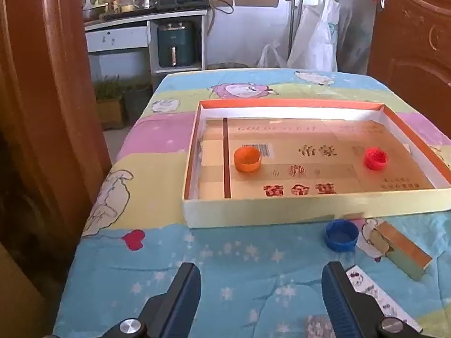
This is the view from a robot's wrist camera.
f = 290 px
Q: How much jaw opening does the blue cap near (341, 235) require?
(A) 0.6 inches
(B) 1.2 inches
A: (B) 1.2 inches
Q: what depth is the gold box at
(A) 8.9 inches
(B) 4.2 inches
(C) 2.0 inches
A: (A) 8.9 inches
Q: How far apart, point to point, are the gold box near (402, 250) and the orange cap near (247, 158)?
(A) 3.6 inches
(B) 7.4 inches
A: (B) 7.4 inches
Q: If you stretched a string from the blue cap near (341, 235) straight to the shallow cardboard tray near (314, 215), how long would it be? Answer in inches.
A: 1.2 inches
Q: Work out whether the orange cap near (247, 158) or the shallow cardboard tray is the more distant one.
(A) the shallow cardboard tray
(B) the orange cap
A: (B) the orange cap
